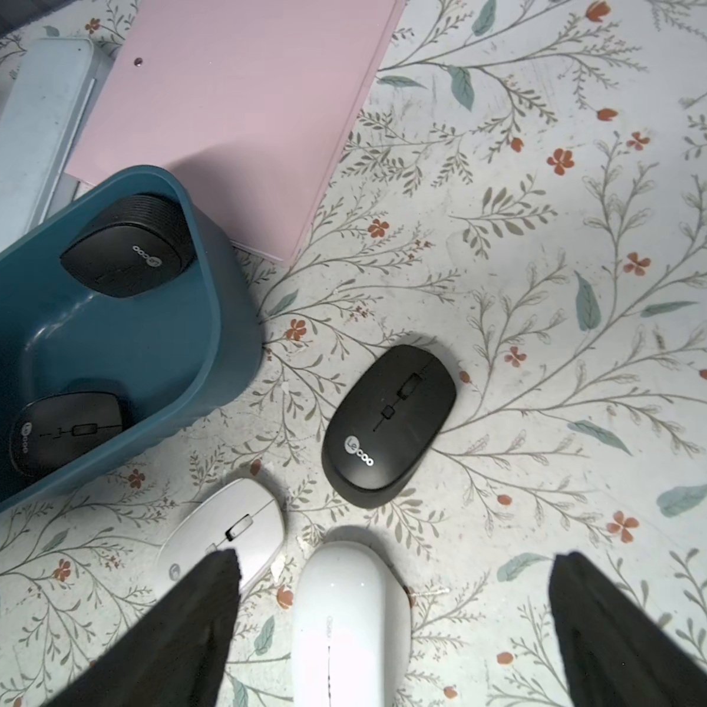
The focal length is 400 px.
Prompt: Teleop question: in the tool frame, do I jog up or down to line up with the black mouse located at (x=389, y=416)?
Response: down

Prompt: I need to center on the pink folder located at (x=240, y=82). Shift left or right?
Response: left

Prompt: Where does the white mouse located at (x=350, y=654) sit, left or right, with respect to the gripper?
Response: left

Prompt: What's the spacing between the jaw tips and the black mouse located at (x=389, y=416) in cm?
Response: 13.8

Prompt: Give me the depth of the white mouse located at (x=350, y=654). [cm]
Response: 21.3

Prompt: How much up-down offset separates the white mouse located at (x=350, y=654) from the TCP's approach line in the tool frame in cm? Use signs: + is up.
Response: -14.5

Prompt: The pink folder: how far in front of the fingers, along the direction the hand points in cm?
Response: 32.2

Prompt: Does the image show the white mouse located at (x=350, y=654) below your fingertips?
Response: yes

